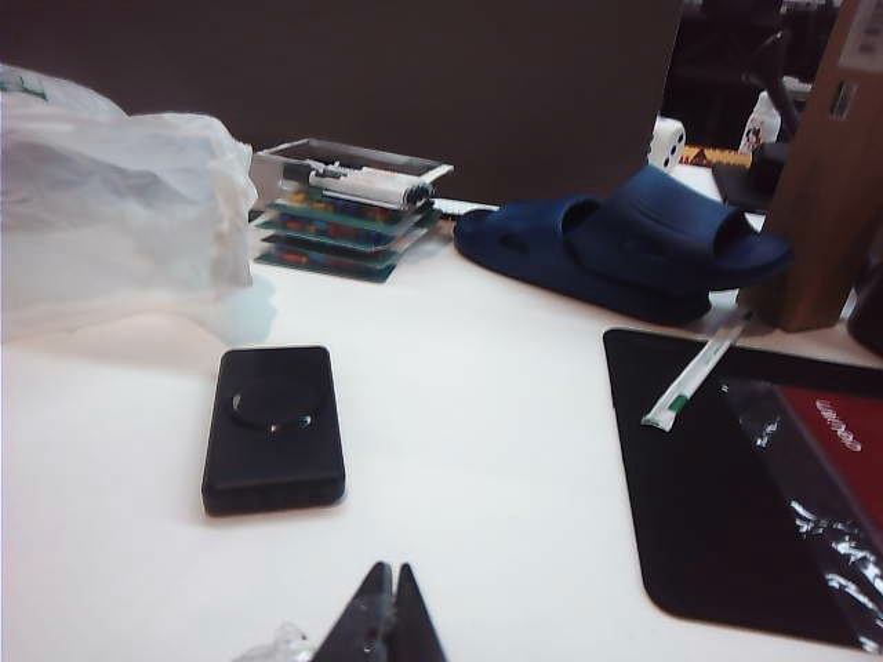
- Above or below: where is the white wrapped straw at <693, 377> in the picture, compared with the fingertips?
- In the picture, the white wrapped straw at <693, 377> is above the fingertips.
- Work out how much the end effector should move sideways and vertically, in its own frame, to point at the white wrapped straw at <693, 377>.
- It's 18.1 cm right and 18.9 cm down in the gripper's frame.
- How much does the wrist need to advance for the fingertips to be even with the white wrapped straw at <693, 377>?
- Around 31.6 cm to go.
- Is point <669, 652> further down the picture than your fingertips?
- Yes.
